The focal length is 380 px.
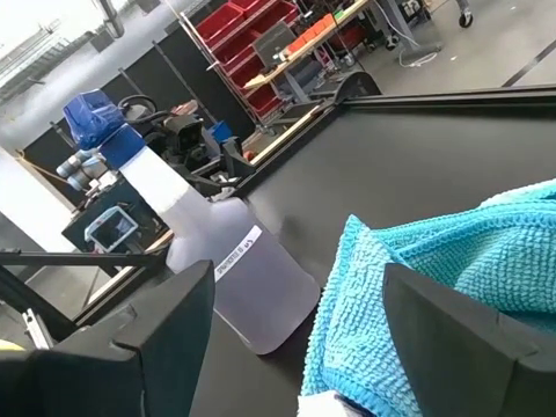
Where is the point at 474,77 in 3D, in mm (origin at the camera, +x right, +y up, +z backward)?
(1328, 890, -2567)

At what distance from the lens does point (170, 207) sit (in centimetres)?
30.7

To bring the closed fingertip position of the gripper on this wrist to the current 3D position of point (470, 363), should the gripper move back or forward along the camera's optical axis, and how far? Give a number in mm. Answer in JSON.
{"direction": "back", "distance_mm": 40}

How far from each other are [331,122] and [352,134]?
0.457 feet

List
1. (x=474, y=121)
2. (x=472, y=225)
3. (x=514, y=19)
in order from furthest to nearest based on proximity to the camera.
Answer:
(x=514, y=19) → (x=474, y=121) → (x=472, y=225)

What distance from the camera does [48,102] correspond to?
447.3 centimetres

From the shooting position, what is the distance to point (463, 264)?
0.486 ft

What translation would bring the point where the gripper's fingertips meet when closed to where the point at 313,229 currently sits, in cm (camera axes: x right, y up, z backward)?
(3.8, -0.9, -37.9)

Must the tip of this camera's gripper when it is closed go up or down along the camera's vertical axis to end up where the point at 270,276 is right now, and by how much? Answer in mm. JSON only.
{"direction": "down", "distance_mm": 41}

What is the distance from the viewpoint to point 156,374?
6.2 cm

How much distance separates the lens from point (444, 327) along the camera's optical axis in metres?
0.08

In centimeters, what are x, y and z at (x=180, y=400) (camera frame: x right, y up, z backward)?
(-2.0, -3.9, -7.5)

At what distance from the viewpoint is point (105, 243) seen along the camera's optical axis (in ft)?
8.77

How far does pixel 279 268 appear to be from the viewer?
339 millimetres

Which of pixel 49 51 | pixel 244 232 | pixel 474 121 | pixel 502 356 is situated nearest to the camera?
pixel 502 356

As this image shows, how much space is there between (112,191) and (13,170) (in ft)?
9.38

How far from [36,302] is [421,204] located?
0.71 m

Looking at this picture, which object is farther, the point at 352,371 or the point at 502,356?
the point at 352,371

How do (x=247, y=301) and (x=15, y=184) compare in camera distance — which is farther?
(x=15, y=184)

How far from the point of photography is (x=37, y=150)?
4.05 metres

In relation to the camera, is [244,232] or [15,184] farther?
[15,184]

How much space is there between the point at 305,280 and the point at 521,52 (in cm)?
278.2

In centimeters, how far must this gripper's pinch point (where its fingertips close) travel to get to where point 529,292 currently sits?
8.0

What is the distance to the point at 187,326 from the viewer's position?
7.7 centimetres

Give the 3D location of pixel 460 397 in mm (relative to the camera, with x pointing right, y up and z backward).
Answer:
(35, -36, -72)

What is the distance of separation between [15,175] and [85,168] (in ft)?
8.67

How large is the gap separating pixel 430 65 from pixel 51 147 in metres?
3.91
